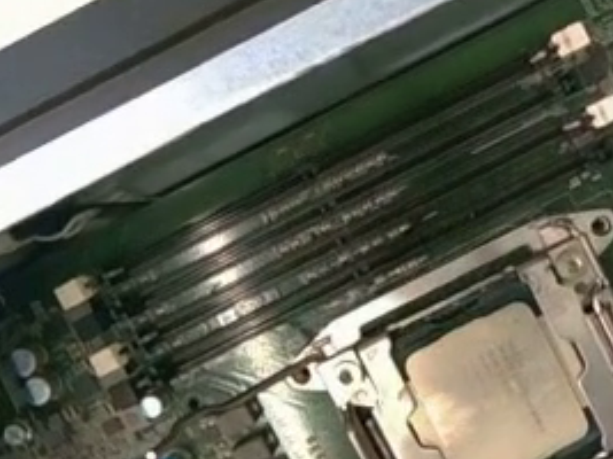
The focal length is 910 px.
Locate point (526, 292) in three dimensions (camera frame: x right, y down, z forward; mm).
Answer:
(62, 18, 250)

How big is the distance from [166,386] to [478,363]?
9.0cm

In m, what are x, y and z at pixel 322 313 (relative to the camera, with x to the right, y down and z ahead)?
(0.005, 0.024, 0.263)

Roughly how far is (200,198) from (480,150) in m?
0.08

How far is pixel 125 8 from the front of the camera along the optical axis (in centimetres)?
10.9

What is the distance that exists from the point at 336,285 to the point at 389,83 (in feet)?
0.19

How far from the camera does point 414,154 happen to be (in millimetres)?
253

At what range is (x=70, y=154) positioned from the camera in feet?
0.37

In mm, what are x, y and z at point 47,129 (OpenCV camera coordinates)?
(-31, -12, 113)

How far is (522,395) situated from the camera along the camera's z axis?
249 millimetres

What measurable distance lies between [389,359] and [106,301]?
0.259ft

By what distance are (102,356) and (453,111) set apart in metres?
0.12

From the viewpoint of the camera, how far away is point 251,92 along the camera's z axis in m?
0.11

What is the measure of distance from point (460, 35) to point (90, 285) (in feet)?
0.40

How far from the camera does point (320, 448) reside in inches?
10.50

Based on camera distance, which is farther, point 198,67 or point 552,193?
point 552,193

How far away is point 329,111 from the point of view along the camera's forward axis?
0.843 ft

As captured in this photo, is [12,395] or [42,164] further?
[12,395]

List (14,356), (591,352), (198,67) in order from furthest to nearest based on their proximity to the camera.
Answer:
(14,356), (591,352), (198,67)

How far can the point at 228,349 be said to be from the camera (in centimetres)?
26.7

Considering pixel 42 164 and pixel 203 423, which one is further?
pixel 203 423

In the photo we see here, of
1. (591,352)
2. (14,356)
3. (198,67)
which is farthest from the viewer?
(14,356)

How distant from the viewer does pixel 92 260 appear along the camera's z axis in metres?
0.27
